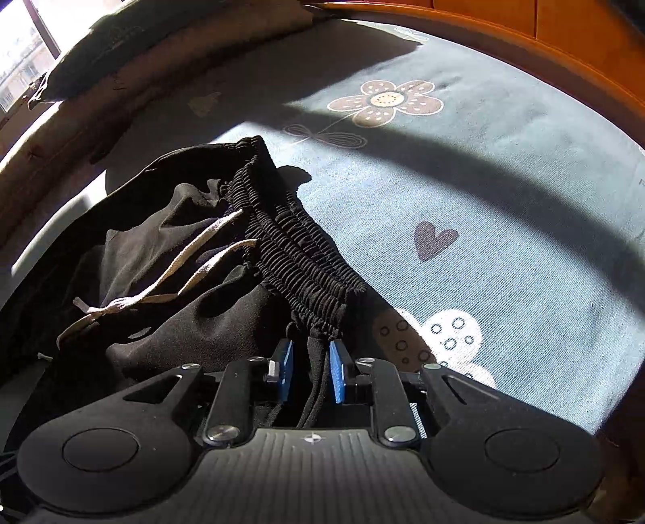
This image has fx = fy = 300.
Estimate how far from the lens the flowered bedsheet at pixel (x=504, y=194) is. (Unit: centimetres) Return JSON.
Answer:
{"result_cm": 23}
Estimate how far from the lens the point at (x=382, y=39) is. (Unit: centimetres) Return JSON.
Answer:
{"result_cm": 45}
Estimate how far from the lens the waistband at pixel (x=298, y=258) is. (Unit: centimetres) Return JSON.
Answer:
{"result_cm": 21}
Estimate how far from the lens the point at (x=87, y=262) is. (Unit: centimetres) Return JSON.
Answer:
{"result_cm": 32}
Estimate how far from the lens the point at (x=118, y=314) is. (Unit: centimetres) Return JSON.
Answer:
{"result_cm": 25}
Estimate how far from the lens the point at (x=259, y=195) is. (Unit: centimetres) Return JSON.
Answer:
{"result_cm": 25}
